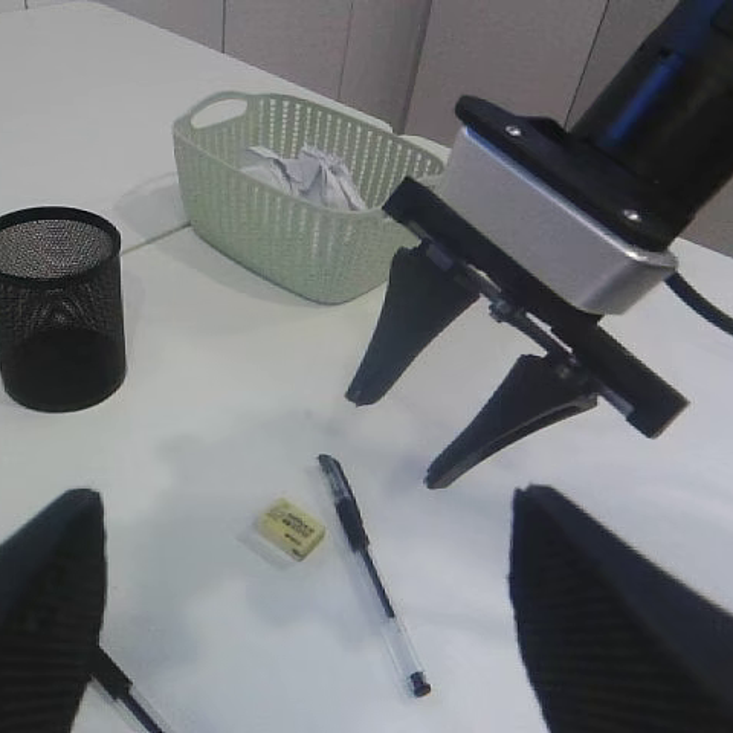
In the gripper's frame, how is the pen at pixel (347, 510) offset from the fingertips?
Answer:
2.5 cm to the right, 17.4 cm down and 26.8 cm forward.
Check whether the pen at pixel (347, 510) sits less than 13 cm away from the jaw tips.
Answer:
No.
